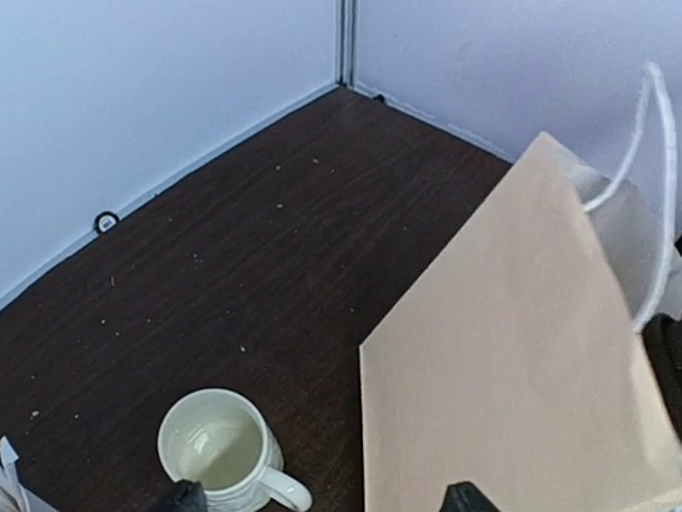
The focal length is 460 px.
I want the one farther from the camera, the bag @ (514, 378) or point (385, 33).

point (385, 33)

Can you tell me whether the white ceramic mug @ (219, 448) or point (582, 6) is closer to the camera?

the white ceramic mug @ (219, 448)

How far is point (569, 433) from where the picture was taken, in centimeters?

17.9 cm

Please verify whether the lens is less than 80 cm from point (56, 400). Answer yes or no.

yes

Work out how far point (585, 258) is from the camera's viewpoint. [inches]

7.9 in

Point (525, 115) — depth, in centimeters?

71.3 cm

